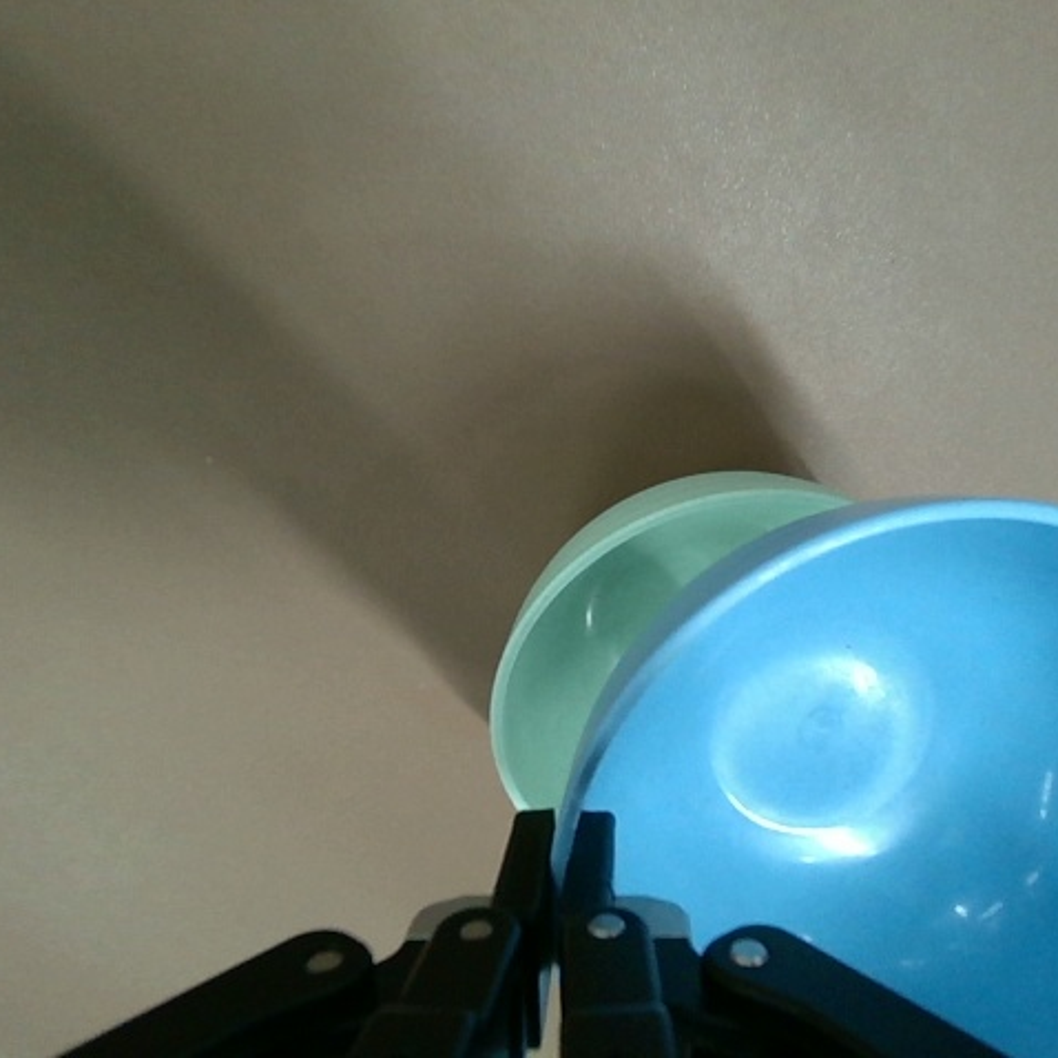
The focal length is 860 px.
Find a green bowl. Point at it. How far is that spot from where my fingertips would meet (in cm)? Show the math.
Where the fingertips would meet: at (563, 860), depth ≈ 16.4 cm
Green bowl: at (538, 716), depth ≈ 25.3 cm
Ahead = object depth − fingertip depth = 25.3 − 16.4 = 8.9 cm
Right of the fingertips ≈ -1.3 cm
Down from the fingertips ≈ -0.9 cm
Total distance = √(ahead² + right² + down²) = √(8.9² + (-1.3)² + (-0.9)²) = 9.0 cm
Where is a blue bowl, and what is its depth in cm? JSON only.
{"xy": [957, 742], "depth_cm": 18.0}
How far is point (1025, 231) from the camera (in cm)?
24.2
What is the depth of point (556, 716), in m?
0.26
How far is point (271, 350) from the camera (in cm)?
22.9
